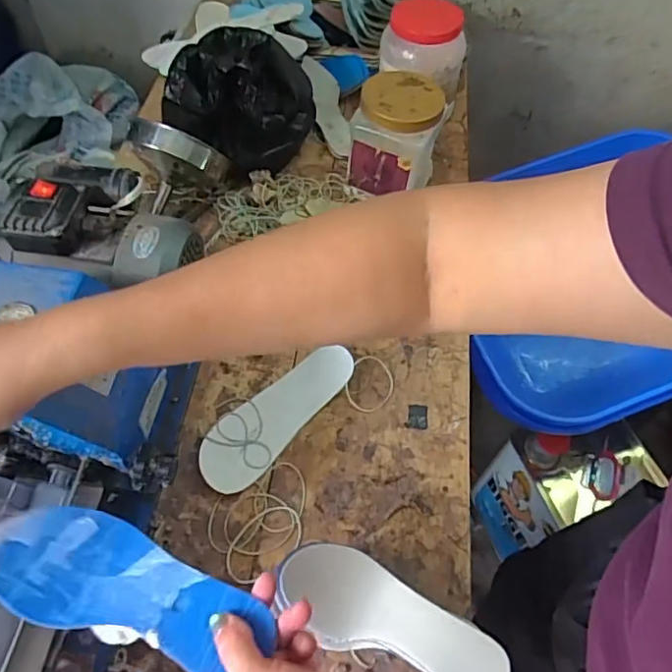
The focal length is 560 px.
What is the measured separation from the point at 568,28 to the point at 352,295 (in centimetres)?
126.0

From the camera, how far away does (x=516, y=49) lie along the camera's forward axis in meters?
1.298

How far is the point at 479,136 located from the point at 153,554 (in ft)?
4.474

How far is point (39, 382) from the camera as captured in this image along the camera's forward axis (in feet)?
1.008

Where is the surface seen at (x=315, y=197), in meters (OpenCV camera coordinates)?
(-0.032, -0.221, 0.882)

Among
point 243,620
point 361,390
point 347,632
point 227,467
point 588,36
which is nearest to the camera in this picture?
point 243,620

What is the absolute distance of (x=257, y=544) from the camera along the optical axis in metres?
0.622

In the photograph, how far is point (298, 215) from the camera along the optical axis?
0.856 metres

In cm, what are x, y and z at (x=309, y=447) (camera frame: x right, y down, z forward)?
(-3.2, 13.3, 68.0)

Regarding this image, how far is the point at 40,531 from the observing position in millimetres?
442

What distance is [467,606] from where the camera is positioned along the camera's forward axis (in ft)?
1.934

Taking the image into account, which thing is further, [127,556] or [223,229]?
[223,229]

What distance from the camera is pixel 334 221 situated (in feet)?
1.057

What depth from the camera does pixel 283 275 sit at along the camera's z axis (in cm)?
31.2

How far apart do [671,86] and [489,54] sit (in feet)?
1.371

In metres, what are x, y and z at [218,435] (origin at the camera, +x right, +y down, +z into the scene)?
(-0.141, 0.118, 0.675)

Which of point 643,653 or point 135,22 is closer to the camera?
point 643,653

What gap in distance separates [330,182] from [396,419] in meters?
0.423

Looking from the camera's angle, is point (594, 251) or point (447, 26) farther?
point (447, 26)

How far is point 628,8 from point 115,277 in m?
1.220

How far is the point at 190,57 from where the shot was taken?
88.3 centimetres

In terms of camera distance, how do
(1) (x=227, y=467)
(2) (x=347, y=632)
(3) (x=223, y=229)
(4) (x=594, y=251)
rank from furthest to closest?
(3) (x=223, y=229)
(1) (x=227, y=467)
(2) (x=347, y=632)
(4) (x=594, y=251)

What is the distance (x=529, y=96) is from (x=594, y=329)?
50.65 inches
